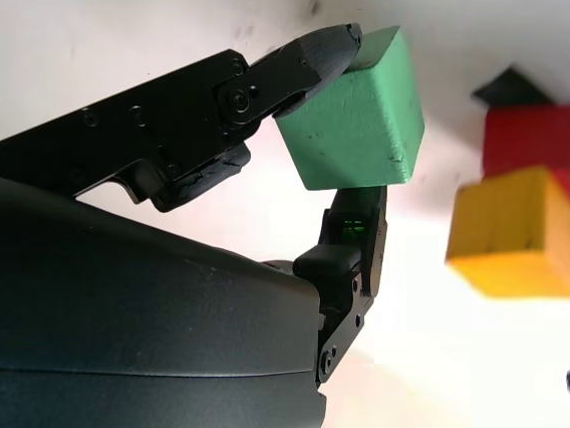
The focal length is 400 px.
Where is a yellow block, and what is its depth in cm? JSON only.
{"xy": [515, 241], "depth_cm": 17.7}
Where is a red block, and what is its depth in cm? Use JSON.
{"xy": [529, 136], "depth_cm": 21.2}
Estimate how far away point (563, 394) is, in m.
0.55
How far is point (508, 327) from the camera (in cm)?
45.3
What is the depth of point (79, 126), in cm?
7.3
